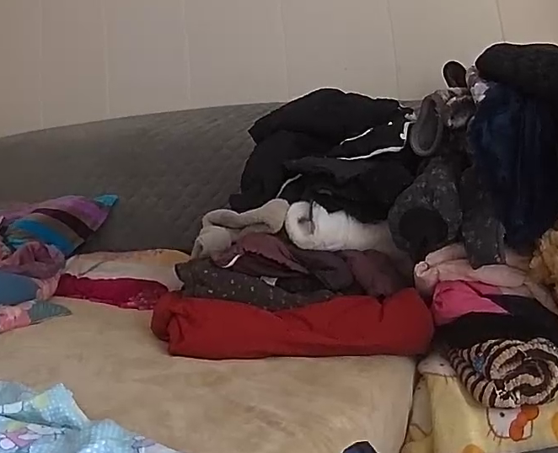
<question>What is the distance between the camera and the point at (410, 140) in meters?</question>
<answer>about 1.11 m</answer>
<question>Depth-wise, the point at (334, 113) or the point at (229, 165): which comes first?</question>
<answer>the point at (334, 113)</answer>
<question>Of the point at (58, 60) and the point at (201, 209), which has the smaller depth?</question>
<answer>the point at (201, 209)</answer>
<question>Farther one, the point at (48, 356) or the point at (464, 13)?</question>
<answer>the point at (464, 13)</answer>
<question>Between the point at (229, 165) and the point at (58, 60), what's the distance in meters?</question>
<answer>about 1.13 m</answer>
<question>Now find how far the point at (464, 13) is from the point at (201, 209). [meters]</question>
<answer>about 1.16 m</answer>
